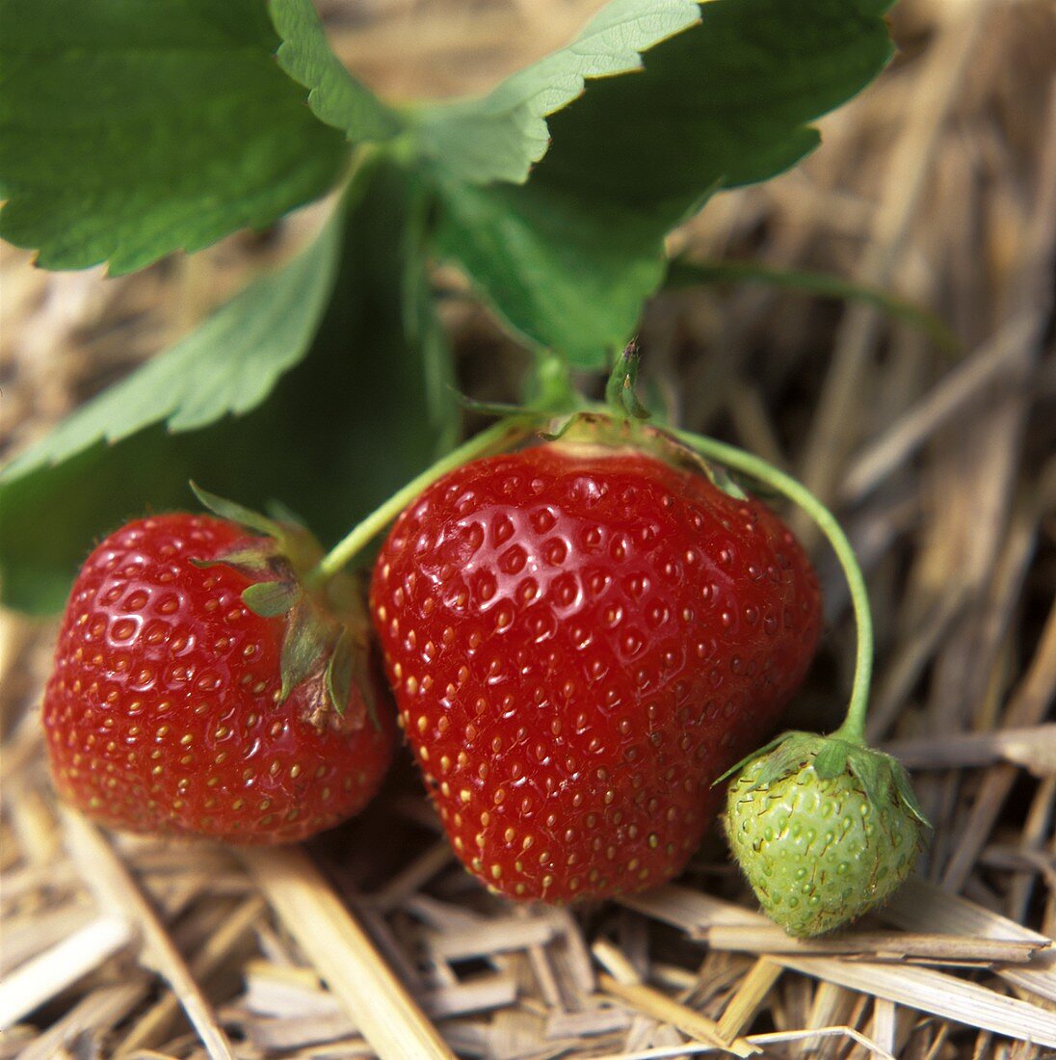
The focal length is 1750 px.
Operator: What's the straight distance from the strawberry calyx seen at (303, 612) over to the curved green stem seen at (838, 547)?
Robot: 1.8 inches
Operator: Can you tell if the unripe green strawberry seen at (822, 830) is more than 10 inches away from the camera? Yes or no?
Robot: no
Operator: Give me the depth of the strawberry seen at (588, 656).
Robot: 5.5 inches
Operator: What's the length of the vector from the unripe green strawberry seen at (822, 830) to the strawberry seen at (588, 656)?
Robot: 0.9 inches
Operator: please estimate depth for the point at (488, 645)
Robot: 5.6 inches
